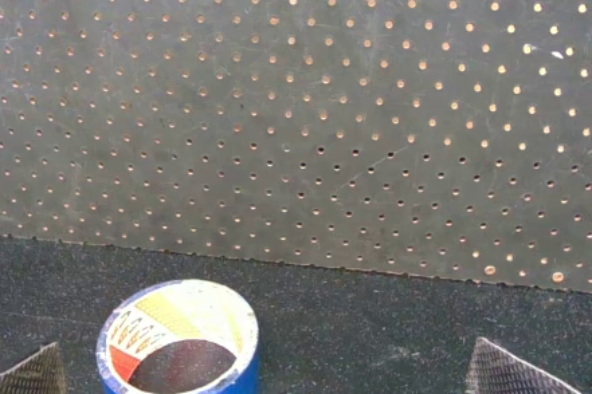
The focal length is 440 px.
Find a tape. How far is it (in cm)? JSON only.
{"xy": [179, 334], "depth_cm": 29.5}
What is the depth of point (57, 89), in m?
0.344
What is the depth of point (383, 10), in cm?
28.7
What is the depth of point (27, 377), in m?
0.082
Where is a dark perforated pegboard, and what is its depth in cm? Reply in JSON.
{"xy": [426, 122], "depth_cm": 31.2}
